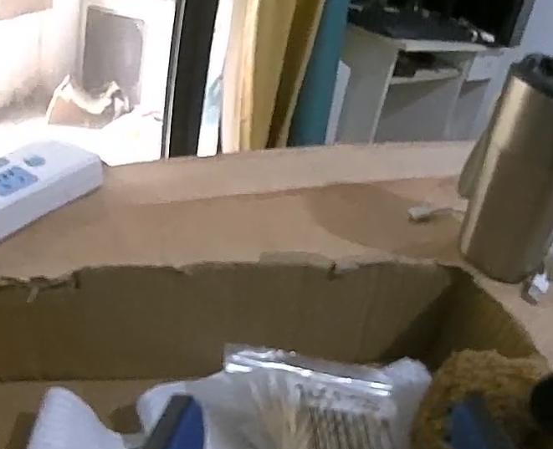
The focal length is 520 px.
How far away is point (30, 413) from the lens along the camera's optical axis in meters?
0.213

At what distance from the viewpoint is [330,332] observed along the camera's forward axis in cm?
25.6

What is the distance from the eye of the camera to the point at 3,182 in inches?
13.37

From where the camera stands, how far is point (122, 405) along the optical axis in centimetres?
22.9

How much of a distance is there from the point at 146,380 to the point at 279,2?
0.811 meters

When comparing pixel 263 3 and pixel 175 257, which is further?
pixel 263 3

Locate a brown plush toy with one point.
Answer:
(462,400)

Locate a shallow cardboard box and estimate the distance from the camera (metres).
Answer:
(194,317), 0.231 metres

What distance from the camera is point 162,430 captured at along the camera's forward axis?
0.327 ft

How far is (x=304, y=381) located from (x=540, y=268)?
262 mm

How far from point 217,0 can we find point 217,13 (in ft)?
0.114

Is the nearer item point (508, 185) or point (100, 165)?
point (508, 185)

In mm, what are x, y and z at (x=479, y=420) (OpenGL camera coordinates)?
(44, -42, -99)

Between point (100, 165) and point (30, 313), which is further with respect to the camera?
point (100, 165)

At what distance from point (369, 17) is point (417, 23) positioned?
17.6cm

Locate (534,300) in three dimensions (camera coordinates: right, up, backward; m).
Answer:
(0.194, -0.055, -0.350)

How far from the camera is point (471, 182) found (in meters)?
0.392

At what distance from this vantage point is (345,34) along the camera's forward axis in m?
1.204

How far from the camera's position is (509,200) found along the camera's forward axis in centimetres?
33.6
